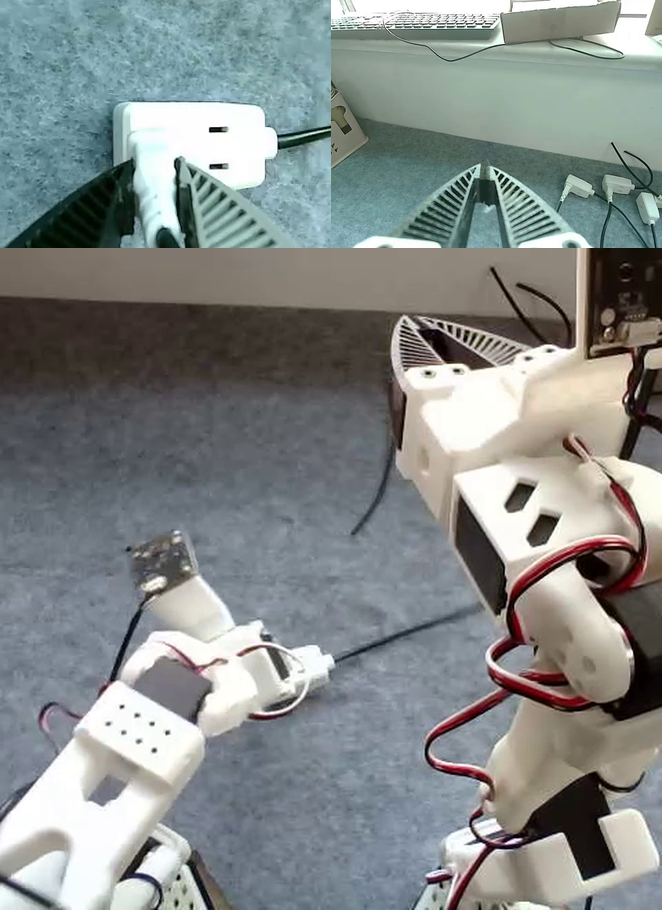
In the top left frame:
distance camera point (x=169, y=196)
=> 11.4 cm
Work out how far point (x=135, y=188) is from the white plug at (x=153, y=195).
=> 0.7 cm
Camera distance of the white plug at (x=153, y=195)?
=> 11.5 cm
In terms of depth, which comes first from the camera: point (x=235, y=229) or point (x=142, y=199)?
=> point (x=235, y=229)
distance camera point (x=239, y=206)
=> 10.4 cm
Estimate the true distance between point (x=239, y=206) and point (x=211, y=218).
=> 0.9 cm
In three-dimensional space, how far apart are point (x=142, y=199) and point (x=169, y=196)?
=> 0.7 cm
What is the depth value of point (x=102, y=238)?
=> 9.8 cm
